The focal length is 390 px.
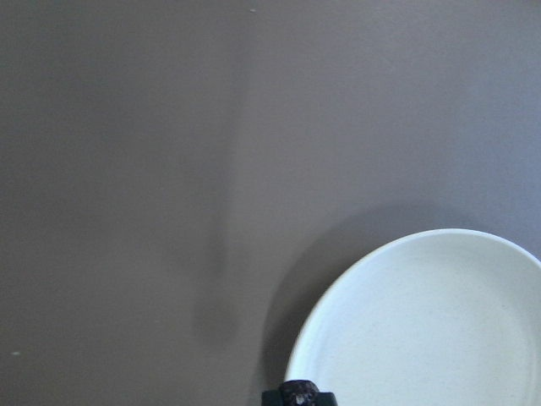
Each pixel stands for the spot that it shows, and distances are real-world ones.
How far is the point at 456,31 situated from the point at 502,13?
0.039m

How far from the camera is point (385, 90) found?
26.0 centimetres

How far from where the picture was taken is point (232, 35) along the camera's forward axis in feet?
0.794

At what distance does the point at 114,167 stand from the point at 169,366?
0.123 meters

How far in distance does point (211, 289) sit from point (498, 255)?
0.181 metres

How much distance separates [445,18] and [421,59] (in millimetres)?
35

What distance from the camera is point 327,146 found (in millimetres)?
253

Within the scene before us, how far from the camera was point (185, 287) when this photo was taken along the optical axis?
0.779 ft

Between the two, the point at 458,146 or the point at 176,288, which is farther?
the point at 458,146

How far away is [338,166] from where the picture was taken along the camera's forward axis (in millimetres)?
254

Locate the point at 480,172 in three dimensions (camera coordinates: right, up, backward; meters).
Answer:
(0.145, 0.023, -0.272)

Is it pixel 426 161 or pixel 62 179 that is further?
pixel 426 161

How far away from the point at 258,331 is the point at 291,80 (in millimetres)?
159

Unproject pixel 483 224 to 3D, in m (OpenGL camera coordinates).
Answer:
(0.148, -0.013, -0.273)

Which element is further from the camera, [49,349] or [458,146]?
[458,146]

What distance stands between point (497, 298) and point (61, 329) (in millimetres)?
278

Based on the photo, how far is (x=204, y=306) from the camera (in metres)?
0.239

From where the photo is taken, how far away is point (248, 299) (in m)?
0.243

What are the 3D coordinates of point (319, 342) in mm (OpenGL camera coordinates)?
(30, -85, -242)

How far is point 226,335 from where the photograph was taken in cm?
24.1

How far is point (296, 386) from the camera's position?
0.468 ft
